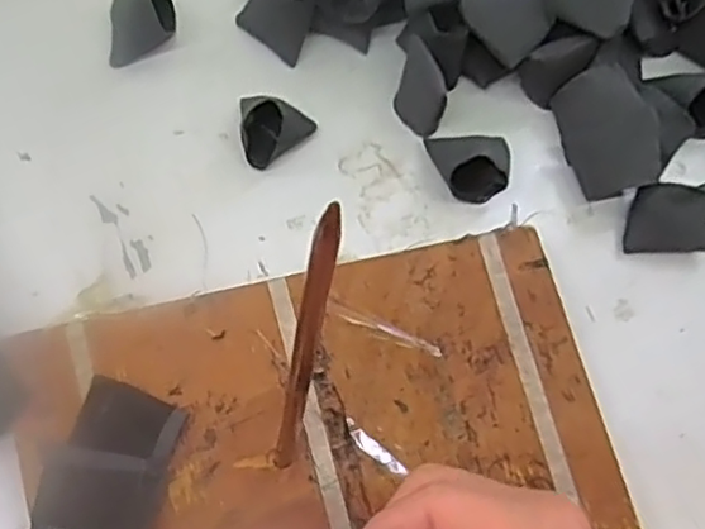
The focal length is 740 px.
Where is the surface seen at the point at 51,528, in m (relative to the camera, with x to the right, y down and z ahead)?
(-0.134, 0.117, 0.302)

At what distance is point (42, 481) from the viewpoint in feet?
1.019

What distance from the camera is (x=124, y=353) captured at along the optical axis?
0.343 meters

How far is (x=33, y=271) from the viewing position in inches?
14.38

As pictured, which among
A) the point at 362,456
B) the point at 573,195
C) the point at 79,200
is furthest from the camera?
the point at 573,195

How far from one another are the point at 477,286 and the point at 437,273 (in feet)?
0.069

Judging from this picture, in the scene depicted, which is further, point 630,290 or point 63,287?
point 630,290

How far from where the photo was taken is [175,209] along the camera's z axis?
1.286 feet

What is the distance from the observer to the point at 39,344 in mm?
338

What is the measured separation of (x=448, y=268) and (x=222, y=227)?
118 millimetres

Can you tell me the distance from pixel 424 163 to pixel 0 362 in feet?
0.796

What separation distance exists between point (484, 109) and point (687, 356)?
16.7cm

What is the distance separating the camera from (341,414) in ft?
1.145

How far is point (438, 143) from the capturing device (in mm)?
421

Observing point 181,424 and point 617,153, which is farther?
point 617,153

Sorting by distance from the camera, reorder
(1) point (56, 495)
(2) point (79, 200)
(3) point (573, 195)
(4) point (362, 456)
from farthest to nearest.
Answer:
(3) point (573, 195), (2) point (79, 200), (4) point (362, 456), (1) point (56, 495)

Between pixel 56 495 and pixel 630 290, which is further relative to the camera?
pixel 630 290

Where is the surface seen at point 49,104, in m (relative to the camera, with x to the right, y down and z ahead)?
(-0.167, -0.087, 0.408)

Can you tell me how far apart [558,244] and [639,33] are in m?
0.120

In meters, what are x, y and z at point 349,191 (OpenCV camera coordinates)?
(-0.004, -0.036, 0.410)

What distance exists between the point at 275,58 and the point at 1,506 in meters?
0.279

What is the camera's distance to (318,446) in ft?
1.118

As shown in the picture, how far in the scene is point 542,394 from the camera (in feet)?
1.205
